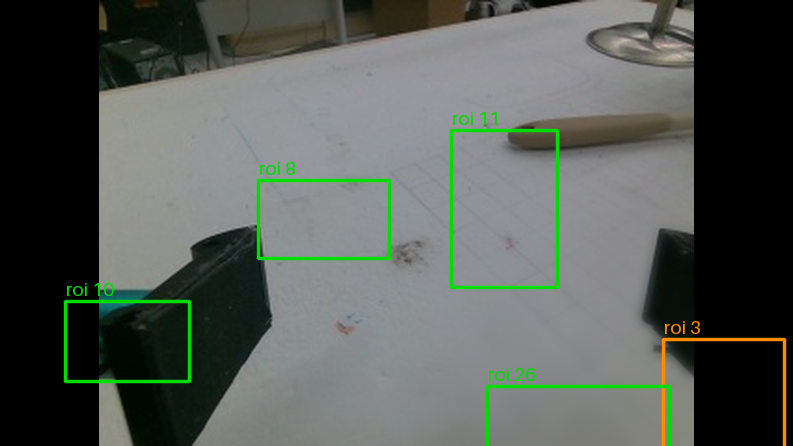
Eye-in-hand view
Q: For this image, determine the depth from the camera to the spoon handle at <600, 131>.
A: 28.6 centimetres.
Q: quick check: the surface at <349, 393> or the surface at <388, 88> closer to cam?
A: The surface at <349, 393>.
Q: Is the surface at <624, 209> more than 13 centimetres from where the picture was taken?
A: Yes.
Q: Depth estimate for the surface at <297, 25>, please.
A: 208.1 centimetres.
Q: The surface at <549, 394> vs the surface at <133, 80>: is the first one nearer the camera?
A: Yes.
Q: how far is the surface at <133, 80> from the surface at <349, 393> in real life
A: 166.6 centimetres.
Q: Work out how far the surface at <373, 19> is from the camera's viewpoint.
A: 252.1 centimetres.
